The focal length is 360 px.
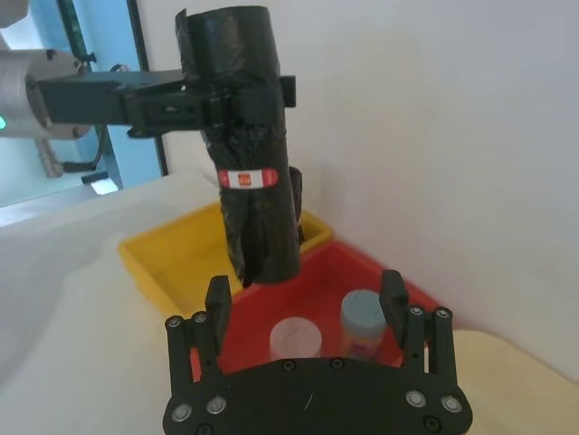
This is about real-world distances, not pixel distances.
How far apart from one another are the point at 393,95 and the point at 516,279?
214 mm

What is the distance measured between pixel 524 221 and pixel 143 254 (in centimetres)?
45.5

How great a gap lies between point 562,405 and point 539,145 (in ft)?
0.758

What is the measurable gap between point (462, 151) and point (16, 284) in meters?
0.602

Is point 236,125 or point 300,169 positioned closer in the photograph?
point 236,125

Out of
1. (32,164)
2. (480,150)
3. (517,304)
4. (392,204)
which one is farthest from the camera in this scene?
(32,164)

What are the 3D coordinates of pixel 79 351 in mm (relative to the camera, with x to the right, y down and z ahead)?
(-254, 160, 421)

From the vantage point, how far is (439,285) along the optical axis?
1.299 ft

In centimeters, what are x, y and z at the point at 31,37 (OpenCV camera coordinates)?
(-107.1, -73.9, 145.1)

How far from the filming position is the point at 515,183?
0.298 metres

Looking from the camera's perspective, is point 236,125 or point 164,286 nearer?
point 236,125

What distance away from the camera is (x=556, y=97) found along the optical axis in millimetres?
251

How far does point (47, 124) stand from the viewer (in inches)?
8.62

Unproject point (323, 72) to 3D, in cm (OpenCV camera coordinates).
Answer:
(3.8, -17.1, 42.0)

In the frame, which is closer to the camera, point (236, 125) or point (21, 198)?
point (236, 125)

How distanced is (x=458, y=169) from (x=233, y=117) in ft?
0.792

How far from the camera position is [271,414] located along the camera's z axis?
0.319 ft

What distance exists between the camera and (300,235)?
493mm

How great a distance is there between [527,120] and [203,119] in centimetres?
24.7

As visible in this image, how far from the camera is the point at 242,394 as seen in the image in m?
0.103

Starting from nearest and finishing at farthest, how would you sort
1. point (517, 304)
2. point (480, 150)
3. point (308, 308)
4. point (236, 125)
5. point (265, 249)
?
point (236, 125)
point (265, 249)
point (480, 150)
point (517, 304)
point (308, 308)

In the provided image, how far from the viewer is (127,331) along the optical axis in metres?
0.445

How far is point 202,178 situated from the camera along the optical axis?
0.752 meters
